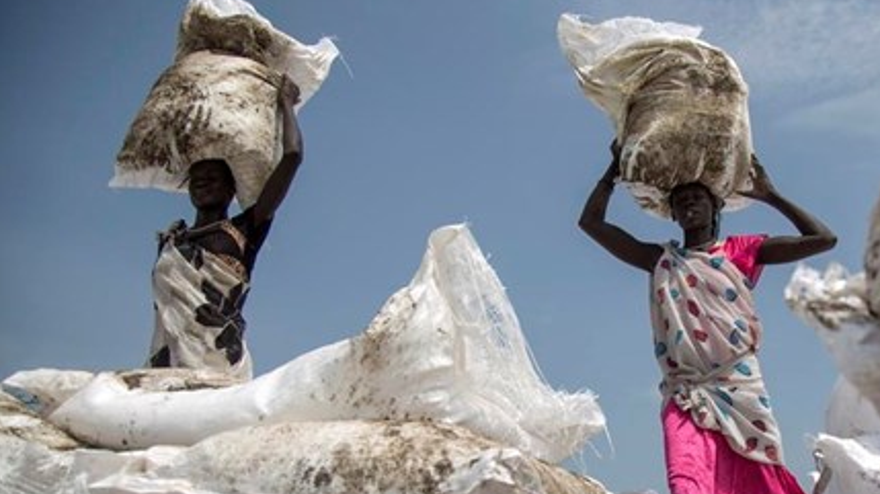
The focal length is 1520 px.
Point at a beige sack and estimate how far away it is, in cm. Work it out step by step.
Position in the image: (665, 105)
Opposite edges: (573, 15), (743, 201)
Apparent span = √((743 - 573)² + (201 - 15)²) = 252 px
True span ≈ 82.5 cm
Depth = focal length × true span / apparent span = 1520 × 82.5 / 252 = 497.6 cm
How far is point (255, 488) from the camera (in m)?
3.821
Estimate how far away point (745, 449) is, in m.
5.031
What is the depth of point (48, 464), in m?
4.154
